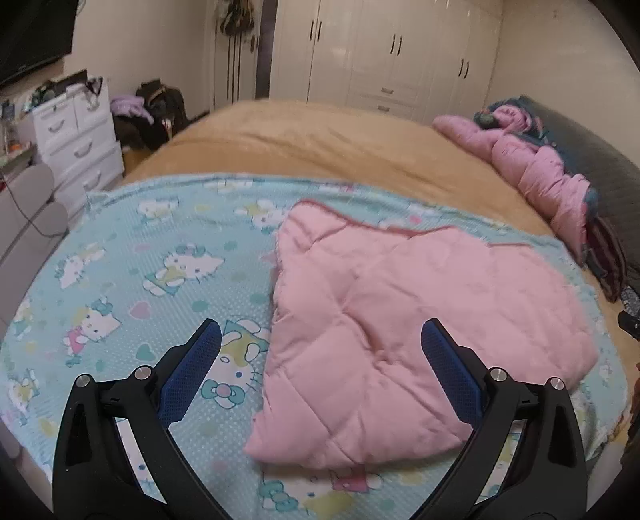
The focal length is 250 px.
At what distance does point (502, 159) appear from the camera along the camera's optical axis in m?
0.936

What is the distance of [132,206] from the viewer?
39.6 cm

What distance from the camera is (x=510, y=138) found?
0.908 meters

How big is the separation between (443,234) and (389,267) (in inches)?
5.55

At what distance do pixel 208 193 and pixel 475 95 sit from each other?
9.610ft

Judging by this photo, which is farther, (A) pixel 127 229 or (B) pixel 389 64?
(B) pixel 389 64

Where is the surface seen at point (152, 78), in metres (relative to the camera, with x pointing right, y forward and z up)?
(-1.464, 1.348, 1.540)

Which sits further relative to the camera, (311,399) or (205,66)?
(205,66)

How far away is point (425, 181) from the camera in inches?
25.95

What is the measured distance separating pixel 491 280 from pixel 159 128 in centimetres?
175.3

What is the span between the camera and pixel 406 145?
94.2 centimetres

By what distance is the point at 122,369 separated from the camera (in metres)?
0.193

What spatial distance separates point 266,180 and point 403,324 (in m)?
0.440

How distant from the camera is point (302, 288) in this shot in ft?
0.642

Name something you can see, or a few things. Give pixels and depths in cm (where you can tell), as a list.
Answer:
- pink quilted garment [400,320]: 19.6 cm
- white wardrobe [380,52]: 171.9 cm
- grey headboard [600,160]
- light blue cartoon-cat sheet [140,260]: 31.0 cm
- tan blanket [320,140]: 79.7 cm

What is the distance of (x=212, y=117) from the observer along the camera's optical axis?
3.075 feet

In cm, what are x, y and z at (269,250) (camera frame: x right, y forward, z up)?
(-7.7, 37.3, 0.7)

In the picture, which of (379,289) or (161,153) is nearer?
(379,289)
